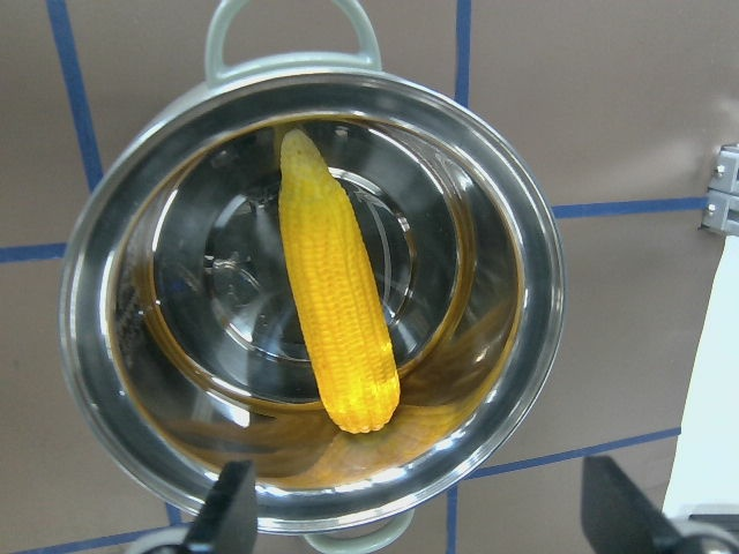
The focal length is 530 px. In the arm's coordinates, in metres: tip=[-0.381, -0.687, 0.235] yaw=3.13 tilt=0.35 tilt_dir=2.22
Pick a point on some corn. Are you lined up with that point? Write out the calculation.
Corn: at (329, 270)
Spot straight below the gripper: (337, 290)
Gap right in the picture ≈ -0.004 m
Gap up in the picture ≈ 0.011 m
Picture right, in the arm's axes = (cos(yaw), sin(yaw)) = (cos(3.13), sin(3.13)) = (-1.000, 0.012)
Picture up, in the arm's axes = (-sin(yaw), cos(yaw)) = (-0.012, -1.000)
Move = gap right × picture right + gap up × picture up = -0.004 × (-1.000, 0.012) + 0.011 × (-0.012, -1.000) = (0.004, -0.011) m
Target = tip + move = (-0.381, -0.687) + (0.004, -0.011) = (-0.377, -0.698) m
Length of the move = √(0.004² + (-0.011)²) = 0.012 m
Lined up (within 0.02 m)? 0.012 < 0.02, so yes
